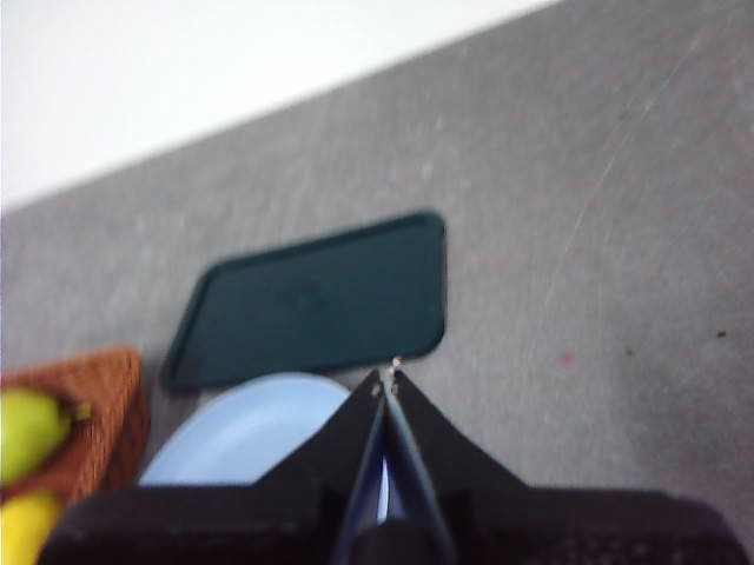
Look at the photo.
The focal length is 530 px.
How far left or right, up or down, and forward or back must the fingertips move to reach the plate at (244, 432)? A rough figure will do.
Answer:
left 111 millimetres, down 188 millimetres, forward 239 millimetres
How far left or right, up or down, and forward or back must the fingertips move to reach the lemon at (30, 514)? A rough figure will do.
Answer:
left 261 millimetres, down 228 millimetres, forward 196 millimetres
How far left or right, up or down, and forward or back must the fingertips move to reach the wicker basket at (100, 456)? A rough figure will do.
Answer:
left 203 millimetres, down 181 millimetres, forward 205 millimetres
